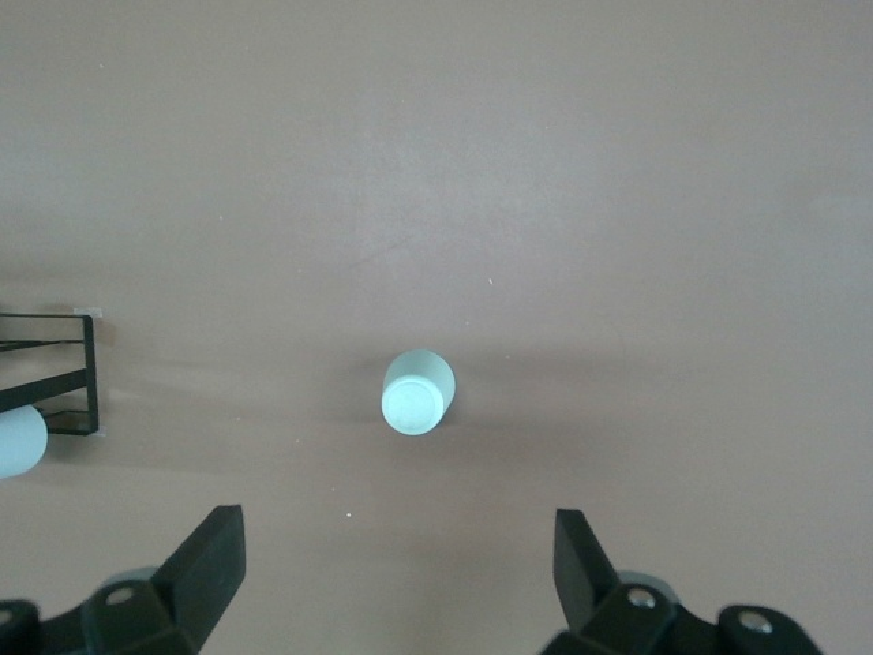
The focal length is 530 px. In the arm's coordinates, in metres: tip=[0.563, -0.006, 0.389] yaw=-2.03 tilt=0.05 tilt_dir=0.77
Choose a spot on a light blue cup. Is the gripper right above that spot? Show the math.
Light blue cup: at (419, 378)
Spot straight below the gripper: (445, 349)
Error right in the image ≈ -0.021 m
Error up in the image ≈ -0.015 m
Image right, in the arm's axes = (cos(yaw), sin(yaw)) = (cos(-2.03), sin(-2.03)) = (-0.443, -0.896)
Image up, in the arm's axes = (-sin(yaw), cos(yaw)) = (0.896, -0.443)
Move = error right · image right + error up · image up = -0.021 · (-0.443, -0.896) + (-0.015) · (0.896, -0.443) = (-0.004, 0.025) m
Target = tip + move = (0.563, -0.006) + (-0.004, 0.025) = (0.559, 0.019) m
Distance to move = √((-0.004)² + 0.025²) = 0.025 m
Lined up (within 0.02 m)? 0.025 ≥ 0.02, so no
